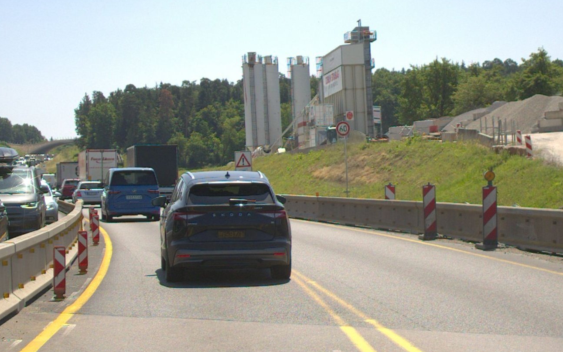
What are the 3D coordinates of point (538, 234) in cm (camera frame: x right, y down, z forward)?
(484, 108, 2811)

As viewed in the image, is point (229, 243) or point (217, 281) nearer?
point (229, 243)

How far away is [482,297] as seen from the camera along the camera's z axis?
726 inches

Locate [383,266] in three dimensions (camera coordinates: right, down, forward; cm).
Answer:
(165, 146, 2423)

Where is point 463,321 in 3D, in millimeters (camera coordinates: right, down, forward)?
(1893, 1504, 15531)

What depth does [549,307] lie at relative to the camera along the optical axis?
16.8 m

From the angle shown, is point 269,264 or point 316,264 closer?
point 269,264

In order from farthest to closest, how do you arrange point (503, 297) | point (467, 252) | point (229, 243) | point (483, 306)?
point (467, 252) > point (229, 243) > point (503, 297) > point (483, 306)

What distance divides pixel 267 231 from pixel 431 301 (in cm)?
298

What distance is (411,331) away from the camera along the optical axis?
14629 millimetres

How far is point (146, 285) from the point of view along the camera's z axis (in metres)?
21.0

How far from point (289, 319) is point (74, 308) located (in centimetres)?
331

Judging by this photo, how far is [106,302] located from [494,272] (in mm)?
6782

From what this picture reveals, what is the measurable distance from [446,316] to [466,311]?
562mm

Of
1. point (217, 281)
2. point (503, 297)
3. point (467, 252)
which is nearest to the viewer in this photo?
point (503, 297)

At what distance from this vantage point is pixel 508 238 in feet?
94.0

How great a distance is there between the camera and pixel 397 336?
46.9 ft

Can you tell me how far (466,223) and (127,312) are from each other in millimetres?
16992

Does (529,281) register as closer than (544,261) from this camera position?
Yes

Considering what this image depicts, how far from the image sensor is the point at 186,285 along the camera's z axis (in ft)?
68.2

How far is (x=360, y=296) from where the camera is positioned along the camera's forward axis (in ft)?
61.6

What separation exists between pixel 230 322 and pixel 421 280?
5890 mm

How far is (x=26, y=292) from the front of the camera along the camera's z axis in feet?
57.8
